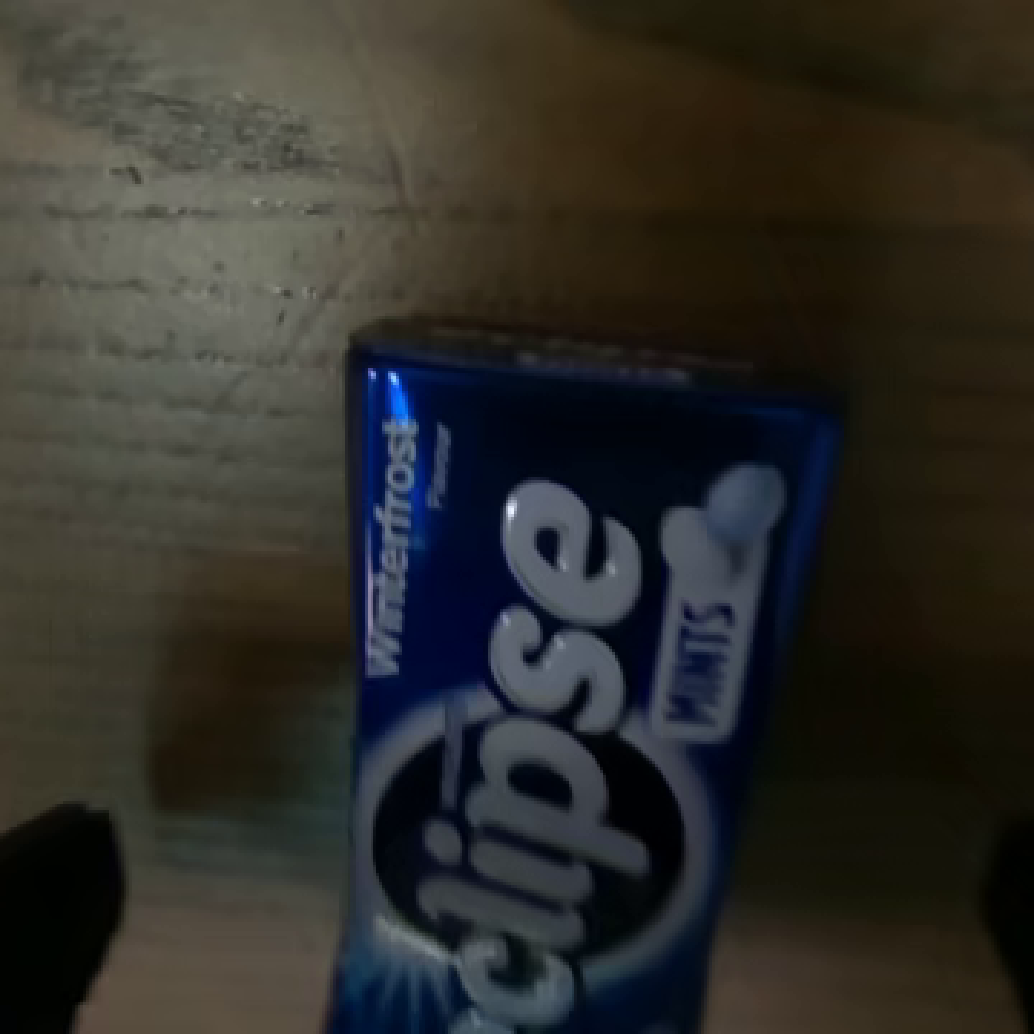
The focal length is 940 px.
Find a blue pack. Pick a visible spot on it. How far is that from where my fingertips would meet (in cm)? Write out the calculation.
Where the fingertips would meet: at (566, 815), depth ~ 9.9 cm
Blue pack: at (590, 483), depth ~ 6.7 cm
Ahead = object depth - fingertip depth = 6.7 - 9.9 = -3.2 cm
Right of the fingertips ~ 0.2 cm
Down from the fingertips ~ -3.4 cm
Total distance = sqrt(ahead**2 + right**2 + down**2) = sqrt((-3.2)**2 + 0.2**2 + (-3.4)**2) = 4.7 cm
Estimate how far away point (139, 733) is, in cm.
10.2
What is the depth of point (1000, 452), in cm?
9.2
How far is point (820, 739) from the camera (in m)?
0.102
